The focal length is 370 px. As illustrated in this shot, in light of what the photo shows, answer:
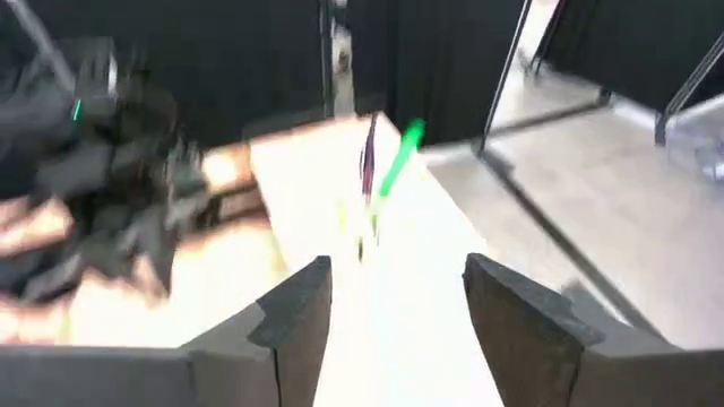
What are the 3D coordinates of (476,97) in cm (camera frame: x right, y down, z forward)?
(53.4, -50.5, 172.2)

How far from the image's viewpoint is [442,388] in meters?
0.305

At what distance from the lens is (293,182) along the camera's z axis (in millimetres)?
466

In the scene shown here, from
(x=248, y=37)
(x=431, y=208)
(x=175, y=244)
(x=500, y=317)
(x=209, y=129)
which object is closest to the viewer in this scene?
(x=500, y=317)

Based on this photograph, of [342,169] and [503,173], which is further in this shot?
[503,173]

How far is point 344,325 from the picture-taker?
340mm

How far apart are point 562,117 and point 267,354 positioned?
2.526 metres

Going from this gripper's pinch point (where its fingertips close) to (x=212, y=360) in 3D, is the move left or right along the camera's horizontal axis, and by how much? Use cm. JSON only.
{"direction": "left", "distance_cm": 2.6}

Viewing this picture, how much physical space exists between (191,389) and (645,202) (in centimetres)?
216.6

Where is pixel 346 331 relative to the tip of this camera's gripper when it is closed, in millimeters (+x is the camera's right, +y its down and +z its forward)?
(-26, 97, 227)

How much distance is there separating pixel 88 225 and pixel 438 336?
1.090ft

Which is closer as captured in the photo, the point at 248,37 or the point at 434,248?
the point at 434,248

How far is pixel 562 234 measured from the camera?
159.5cm

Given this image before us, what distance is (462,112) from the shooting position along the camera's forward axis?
1772 millimetres

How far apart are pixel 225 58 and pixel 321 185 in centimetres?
102.3

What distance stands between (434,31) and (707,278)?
1468 millimetres

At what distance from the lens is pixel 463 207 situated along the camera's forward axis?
1.710m

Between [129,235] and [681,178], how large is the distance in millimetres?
2387

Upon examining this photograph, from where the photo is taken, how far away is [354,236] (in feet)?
1.336

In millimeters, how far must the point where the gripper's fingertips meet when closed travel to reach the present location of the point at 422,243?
297

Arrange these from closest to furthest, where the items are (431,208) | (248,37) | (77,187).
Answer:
(77,187), (431,208), (248,37)

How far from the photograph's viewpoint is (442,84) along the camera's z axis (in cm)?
162.3

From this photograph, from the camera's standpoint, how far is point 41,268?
0.306m

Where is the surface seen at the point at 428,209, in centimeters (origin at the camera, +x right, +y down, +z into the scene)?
(7.7, 0.5, 43.4)

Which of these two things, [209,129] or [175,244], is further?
[209,129]

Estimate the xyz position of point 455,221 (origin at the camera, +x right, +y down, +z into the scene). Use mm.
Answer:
(105, 18, 420)

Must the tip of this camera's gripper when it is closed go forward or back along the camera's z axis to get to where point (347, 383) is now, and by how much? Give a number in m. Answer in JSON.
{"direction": "forward", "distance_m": 0.197}
